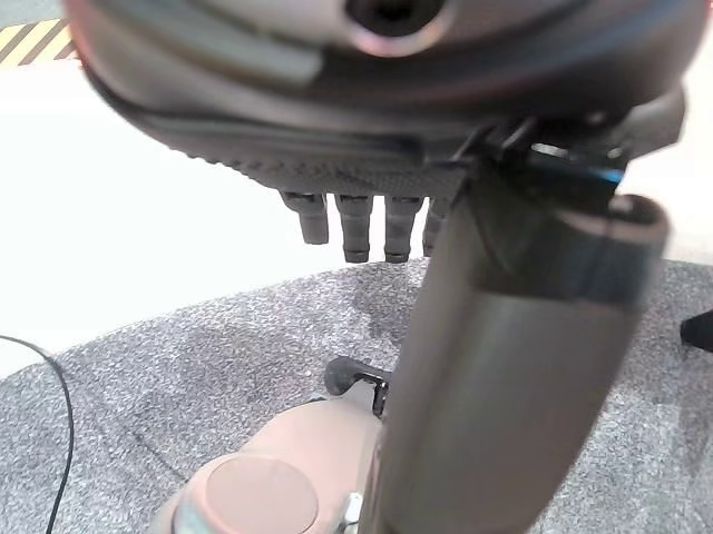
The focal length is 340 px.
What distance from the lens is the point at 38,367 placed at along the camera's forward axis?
0.503 meters

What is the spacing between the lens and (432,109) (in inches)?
2.13

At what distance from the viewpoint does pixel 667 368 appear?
519 millimetres

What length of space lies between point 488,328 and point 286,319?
48.8 centimetres

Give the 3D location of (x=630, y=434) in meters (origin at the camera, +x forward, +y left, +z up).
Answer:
(0.505, -0.390, -0.233)

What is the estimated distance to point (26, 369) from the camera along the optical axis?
0.501 m

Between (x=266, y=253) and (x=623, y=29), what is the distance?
530mm

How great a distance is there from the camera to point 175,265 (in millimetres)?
527

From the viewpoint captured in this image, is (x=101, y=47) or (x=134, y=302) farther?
(x=134, y=302)

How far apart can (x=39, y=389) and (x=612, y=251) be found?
719mm

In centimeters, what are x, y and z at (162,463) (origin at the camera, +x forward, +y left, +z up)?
(49.8, 31.1, -27.1)

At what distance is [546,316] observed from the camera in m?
0.063

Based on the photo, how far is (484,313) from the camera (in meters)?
0.067

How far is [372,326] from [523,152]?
0.478m

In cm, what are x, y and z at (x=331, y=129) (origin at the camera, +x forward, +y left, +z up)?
(5.6, 0.7, 2.5)

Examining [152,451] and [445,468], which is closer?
[445,468]

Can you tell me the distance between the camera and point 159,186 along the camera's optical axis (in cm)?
53.7

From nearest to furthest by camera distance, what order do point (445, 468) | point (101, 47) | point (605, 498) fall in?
point (101, 47) → point (445, 468) → point (605, 498)

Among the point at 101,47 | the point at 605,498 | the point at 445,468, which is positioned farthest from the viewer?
the point at 605,498

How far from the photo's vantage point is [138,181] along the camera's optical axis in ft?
1.760

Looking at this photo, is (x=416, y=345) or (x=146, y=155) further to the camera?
(x=146, y=155)

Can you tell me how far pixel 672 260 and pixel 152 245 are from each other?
831mm

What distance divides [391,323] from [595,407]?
18.23 inches
